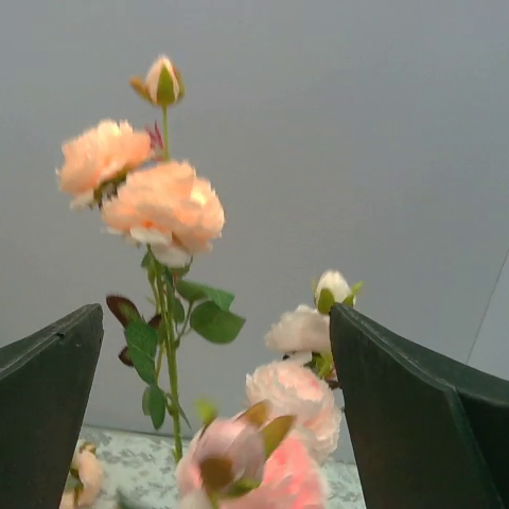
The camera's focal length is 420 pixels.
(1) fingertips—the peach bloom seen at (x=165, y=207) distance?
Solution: Distance from the claw tips to the peach bloom seen at (x=165, y=207) is estimated at 4.4 inches.
